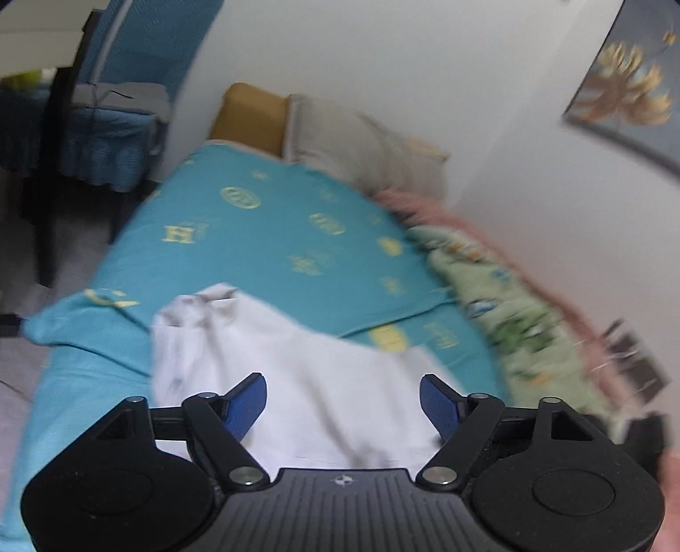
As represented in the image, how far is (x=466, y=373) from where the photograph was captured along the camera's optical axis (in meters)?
0.540

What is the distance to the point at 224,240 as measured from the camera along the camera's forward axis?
1.537 ft

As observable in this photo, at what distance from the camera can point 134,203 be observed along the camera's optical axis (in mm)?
1087

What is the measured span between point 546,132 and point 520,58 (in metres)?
0.399

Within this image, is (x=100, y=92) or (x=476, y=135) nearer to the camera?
(x=100, y=92)

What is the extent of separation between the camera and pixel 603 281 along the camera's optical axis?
0.761 meters

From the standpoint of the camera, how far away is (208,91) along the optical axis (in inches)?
40.11

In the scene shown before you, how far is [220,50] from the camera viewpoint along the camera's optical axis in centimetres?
94.1

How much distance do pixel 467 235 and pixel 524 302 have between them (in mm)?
276

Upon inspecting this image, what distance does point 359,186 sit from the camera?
106.7 cm

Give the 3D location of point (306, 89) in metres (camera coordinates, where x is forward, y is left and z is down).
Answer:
(1.085, 0.124, -0.697)

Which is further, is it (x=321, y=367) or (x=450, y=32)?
(x=450, y=32)

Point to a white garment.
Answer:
(297, 368)

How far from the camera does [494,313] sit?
69.4 centimetres

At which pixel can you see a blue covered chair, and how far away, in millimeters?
[116, 121], 655 millimeters

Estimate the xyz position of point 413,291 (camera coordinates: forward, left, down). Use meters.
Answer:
(0.681, -0.154, 0.031)

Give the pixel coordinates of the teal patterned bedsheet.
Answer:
[275, 231]

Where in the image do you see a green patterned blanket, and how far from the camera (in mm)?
[505,311], 684 mm

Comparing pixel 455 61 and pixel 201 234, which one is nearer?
pixel 201 234

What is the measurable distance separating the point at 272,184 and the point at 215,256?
1.245 ft

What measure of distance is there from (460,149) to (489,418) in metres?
1.480
